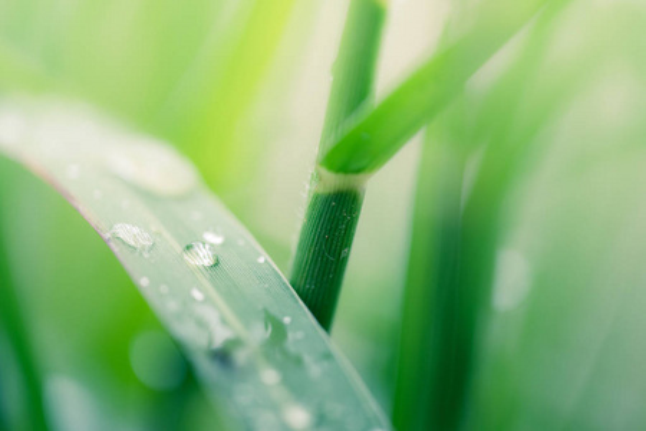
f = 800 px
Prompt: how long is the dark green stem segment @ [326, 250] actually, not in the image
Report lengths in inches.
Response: around 0.4 in

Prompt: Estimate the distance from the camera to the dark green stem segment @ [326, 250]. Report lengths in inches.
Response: Roughly 2.7 in.

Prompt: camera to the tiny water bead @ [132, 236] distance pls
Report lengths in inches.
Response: That's 2.8 in.

